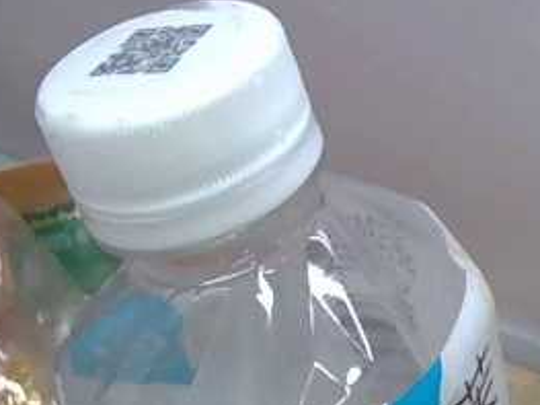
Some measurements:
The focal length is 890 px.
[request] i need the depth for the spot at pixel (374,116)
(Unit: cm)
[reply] Approximately 49.2 centimetres.
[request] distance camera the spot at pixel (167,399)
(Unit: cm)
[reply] 10.5 centimetres from the camera.
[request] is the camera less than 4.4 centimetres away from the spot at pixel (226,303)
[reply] No.
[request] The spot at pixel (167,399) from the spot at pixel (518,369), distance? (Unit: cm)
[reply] approx 59.2 centimetres
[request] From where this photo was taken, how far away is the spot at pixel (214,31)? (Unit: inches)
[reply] Somewhere near 4.1 inches.
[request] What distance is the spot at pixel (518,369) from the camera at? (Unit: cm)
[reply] Roughly 65.2 centimetres from the viewpoint.
